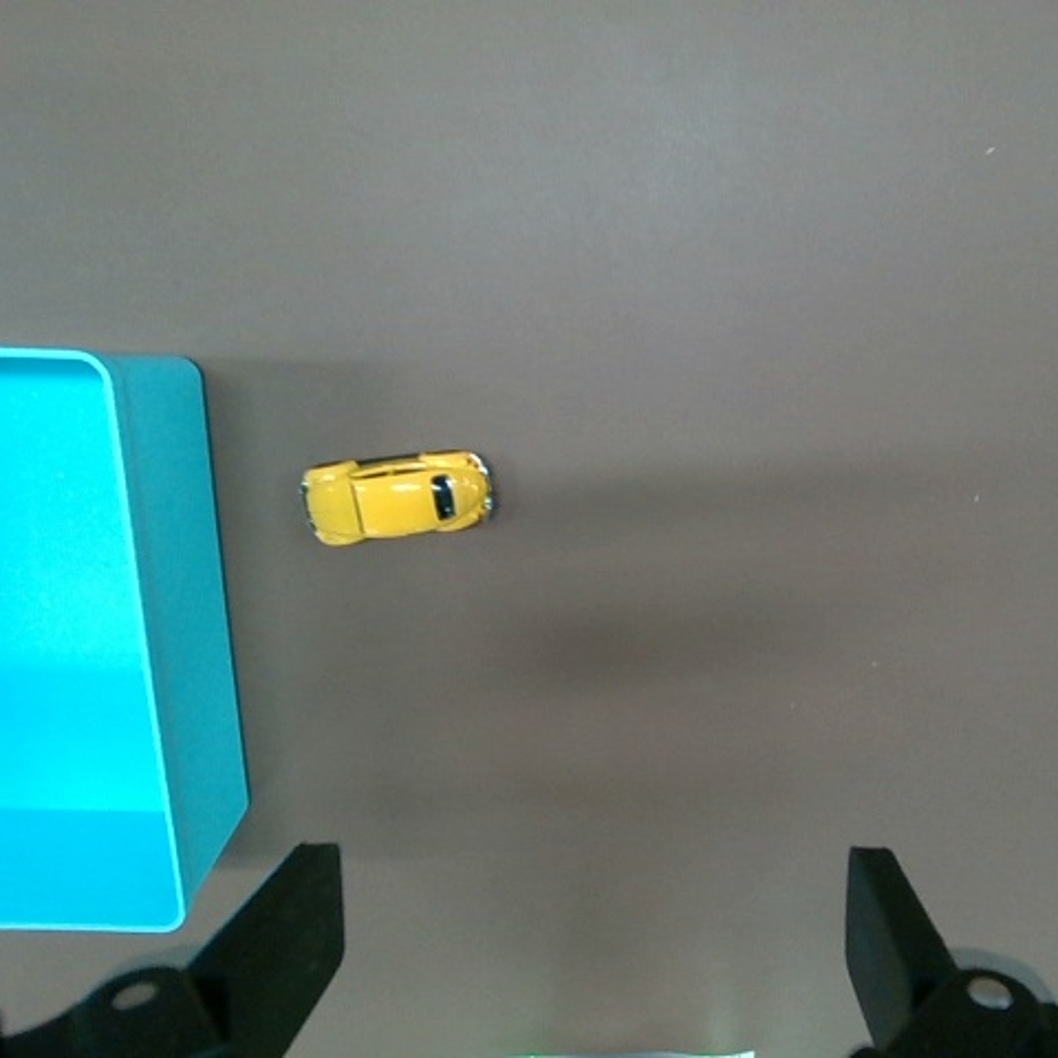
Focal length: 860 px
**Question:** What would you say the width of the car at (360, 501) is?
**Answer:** 4.5 cm

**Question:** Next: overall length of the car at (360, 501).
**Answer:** 10.6 cm

